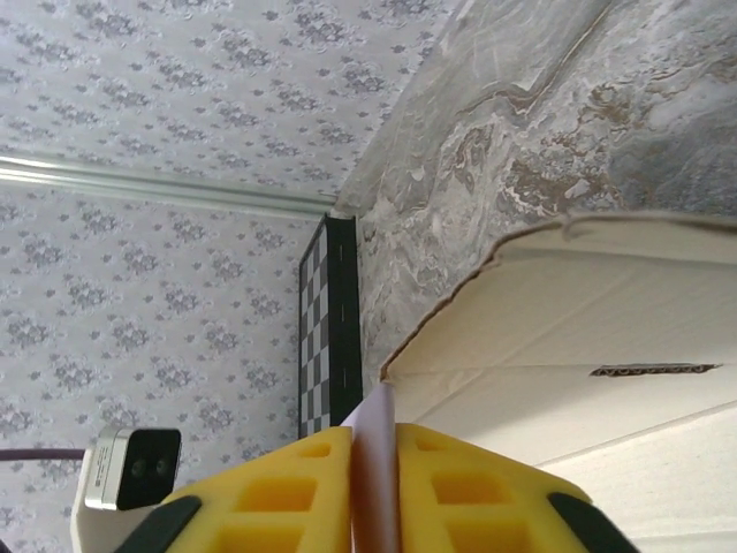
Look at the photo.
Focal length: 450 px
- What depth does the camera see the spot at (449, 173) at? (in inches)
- 14.5 inches
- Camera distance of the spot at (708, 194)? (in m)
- 0.168 meters
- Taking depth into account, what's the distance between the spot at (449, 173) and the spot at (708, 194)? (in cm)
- 21.5 centimeters
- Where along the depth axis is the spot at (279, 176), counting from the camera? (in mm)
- 714 millimeters
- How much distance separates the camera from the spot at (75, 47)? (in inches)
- 17.7 inches
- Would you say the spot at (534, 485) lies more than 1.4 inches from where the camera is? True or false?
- true
